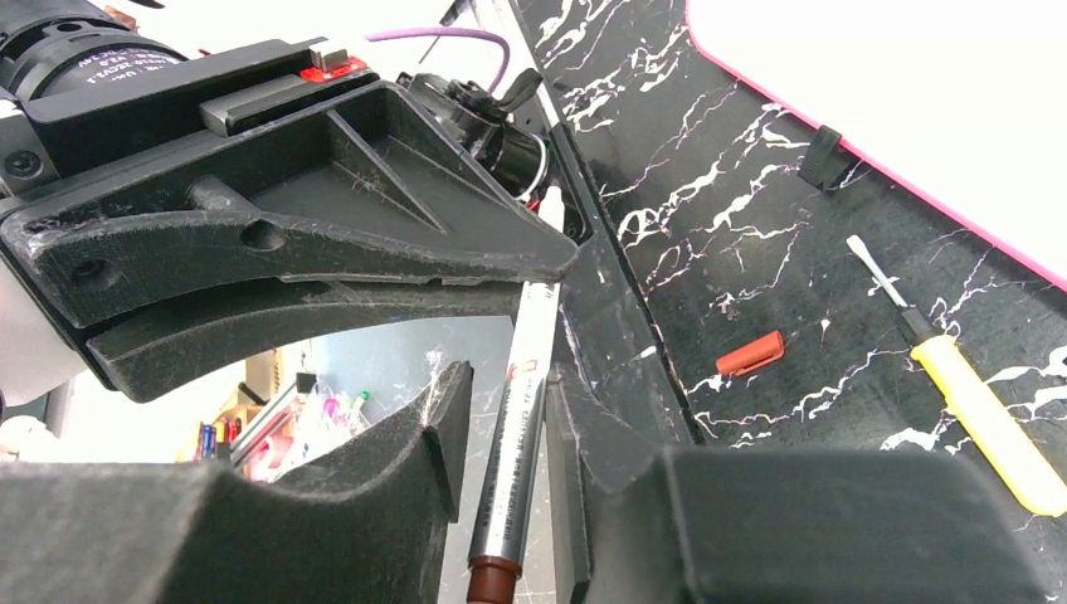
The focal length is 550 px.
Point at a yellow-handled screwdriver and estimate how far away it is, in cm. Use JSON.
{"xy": [1032, 478], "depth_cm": 22.5}
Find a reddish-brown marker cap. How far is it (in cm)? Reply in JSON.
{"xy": [765, 351], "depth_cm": 31.9}
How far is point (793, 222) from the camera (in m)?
0.330
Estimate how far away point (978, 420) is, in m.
0.241
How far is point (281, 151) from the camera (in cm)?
14.3
